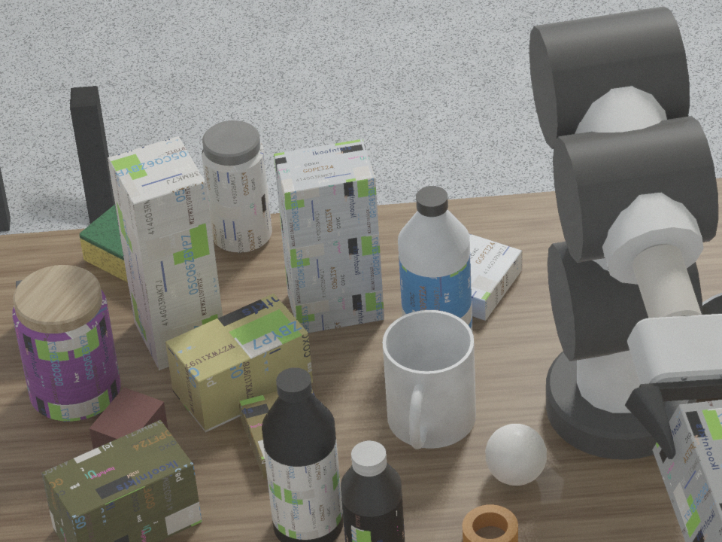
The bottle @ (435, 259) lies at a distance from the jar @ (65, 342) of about 0.35 metres.
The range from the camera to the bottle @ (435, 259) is 2.23 metres.
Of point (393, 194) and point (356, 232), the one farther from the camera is point (393, 194).
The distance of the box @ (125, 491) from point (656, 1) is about 2.36 metres.
